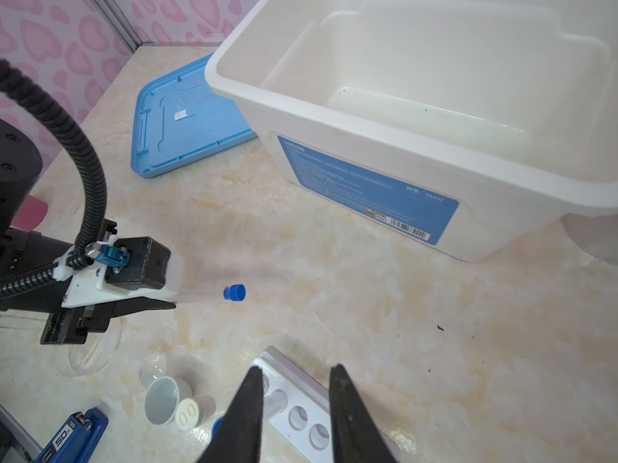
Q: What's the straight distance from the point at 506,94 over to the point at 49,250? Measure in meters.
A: 0.481 m
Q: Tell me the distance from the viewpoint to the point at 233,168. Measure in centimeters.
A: 42.3 cm
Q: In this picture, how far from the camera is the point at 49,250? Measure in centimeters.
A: 19.5 cm
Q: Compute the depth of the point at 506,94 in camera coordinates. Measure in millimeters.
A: 316 mm
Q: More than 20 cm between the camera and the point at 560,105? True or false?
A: true
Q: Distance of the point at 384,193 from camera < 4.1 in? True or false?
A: false
